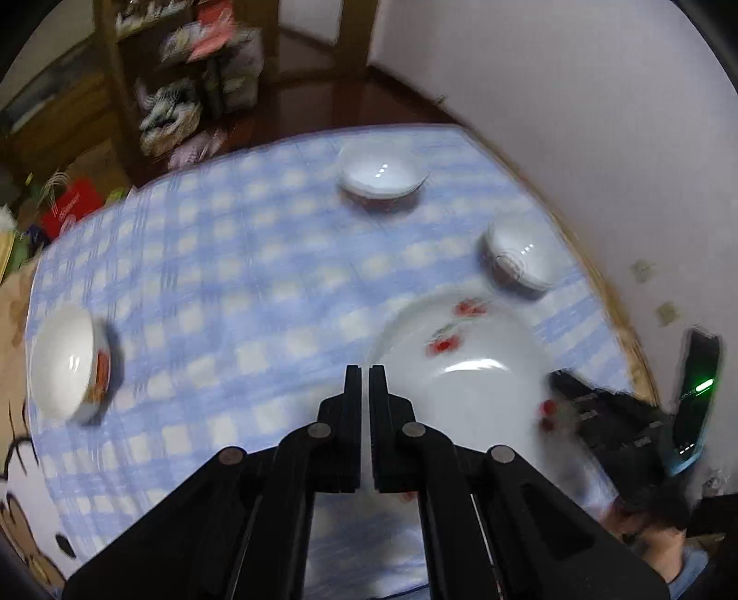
Camera-wise, pixel (164,168) or pixel (545,368), which is closer?
Pixel (545,368)
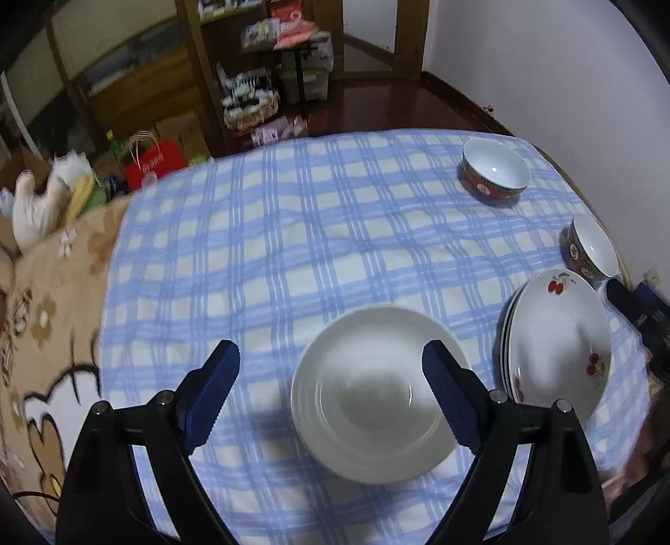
Camera-wise, pixel (367,257) or pixel (295,101), which is closer?
Pixel (367,257)
